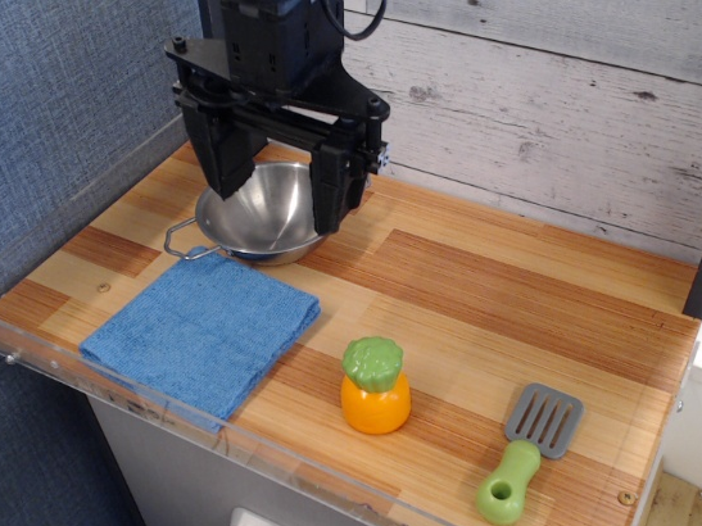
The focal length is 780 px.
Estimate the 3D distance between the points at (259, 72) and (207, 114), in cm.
3.8
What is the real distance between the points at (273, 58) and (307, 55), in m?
0.017
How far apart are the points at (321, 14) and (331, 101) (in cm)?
3.4
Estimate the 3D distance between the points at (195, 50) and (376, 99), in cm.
8.2
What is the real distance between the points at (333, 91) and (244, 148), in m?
0.072
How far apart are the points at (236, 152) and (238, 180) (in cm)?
1.5
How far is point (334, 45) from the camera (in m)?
0.319
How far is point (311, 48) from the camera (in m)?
0.303
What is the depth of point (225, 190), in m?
0.361
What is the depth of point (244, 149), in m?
0.363
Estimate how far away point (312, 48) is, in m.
0.304
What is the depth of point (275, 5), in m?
0.274
